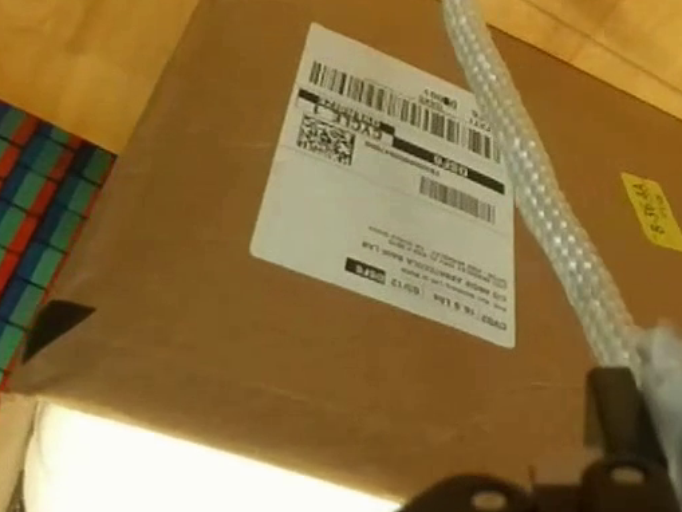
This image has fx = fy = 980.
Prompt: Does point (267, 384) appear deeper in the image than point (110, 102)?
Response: No

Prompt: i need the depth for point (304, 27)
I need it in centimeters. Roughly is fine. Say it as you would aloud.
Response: Forty-five centimetres

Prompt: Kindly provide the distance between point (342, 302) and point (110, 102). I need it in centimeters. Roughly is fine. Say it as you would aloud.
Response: Thirty-one centimetres

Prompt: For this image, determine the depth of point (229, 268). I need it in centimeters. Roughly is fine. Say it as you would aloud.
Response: Thirty-three centimetres

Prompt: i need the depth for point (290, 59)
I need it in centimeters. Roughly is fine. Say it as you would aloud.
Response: Forty-three centimetres

